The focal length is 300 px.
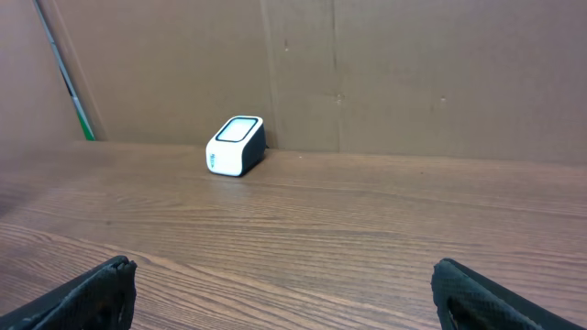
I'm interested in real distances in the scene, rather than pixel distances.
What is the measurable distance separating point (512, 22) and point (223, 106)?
57.9cm

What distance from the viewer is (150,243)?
0.426 meters

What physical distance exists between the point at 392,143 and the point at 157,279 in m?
0.478

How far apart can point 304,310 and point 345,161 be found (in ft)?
1.161

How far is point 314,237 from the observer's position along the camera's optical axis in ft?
1.313

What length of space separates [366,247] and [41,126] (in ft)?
3.457

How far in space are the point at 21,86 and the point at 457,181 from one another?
45.36 inches

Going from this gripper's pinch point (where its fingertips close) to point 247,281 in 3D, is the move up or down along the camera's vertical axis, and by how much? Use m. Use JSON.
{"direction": "down", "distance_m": 0.101}

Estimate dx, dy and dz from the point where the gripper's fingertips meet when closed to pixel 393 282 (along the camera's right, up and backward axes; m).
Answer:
(0.110, -0.093, -0.224)

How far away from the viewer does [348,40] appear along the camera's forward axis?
1.808ft

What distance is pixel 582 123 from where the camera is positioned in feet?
1.564

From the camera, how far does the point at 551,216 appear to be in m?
0.387

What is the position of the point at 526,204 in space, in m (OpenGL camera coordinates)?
(0.331, -0.058, -0.415)

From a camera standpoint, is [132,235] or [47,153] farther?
[47,153]

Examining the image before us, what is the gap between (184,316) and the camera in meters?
0.307

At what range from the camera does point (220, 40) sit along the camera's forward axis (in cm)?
65.2

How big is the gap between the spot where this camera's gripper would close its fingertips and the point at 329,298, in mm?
242

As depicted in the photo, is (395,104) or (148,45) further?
(148,45)

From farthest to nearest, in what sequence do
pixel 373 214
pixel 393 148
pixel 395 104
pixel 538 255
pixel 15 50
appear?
pixel 15 50
pixel 393 148
pixel 395 104
pixel 373 214
pixel 538 255

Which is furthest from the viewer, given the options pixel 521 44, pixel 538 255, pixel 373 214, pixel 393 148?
pixel 393 148

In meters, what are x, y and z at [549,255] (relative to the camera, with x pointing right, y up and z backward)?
(0.290, -0.103, -0.330)

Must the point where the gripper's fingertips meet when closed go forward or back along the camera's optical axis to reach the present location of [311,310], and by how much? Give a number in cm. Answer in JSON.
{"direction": "forward", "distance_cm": 20.4}

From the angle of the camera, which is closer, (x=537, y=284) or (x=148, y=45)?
(x=537, y=284)

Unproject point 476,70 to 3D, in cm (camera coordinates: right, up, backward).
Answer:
(31.3, 15.8, -49.8)

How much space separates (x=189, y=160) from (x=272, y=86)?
0.261 m

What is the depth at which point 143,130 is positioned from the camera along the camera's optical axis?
2.936 ft

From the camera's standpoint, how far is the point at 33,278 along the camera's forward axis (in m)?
0.385
